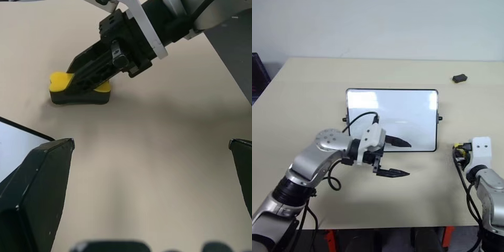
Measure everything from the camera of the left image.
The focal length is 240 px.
Seen from the camera, of the eraser @ column 80, row 97 and the point at column 38, row 169 the further one is the eraser @ column 80, row 97.
Seen from the camera, of the point at column 180, row 178 and the point at column 152, row 120 the further one is the point at column 152, row 120.
Seen from the camera, of the point at column 0, row 143 and the point at column 66, row 157 the further one is the point at column 0, row 143.
